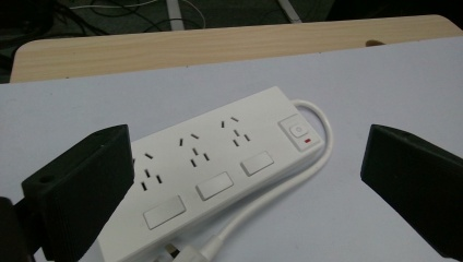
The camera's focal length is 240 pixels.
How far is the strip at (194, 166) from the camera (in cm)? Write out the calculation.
True span ~ 8.6 cm
Opposite edges: (172, 127), (220, 211)
Apparent span = sqrt((220 - 172)**2 + (211 - 127)**2) = 97 px
Distance from the camera = focal length * true span / apparent span = 240 * 8.6 / 97 = 21.3 cm
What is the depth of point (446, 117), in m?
0.314
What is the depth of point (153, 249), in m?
0.176
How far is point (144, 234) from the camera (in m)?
0.170
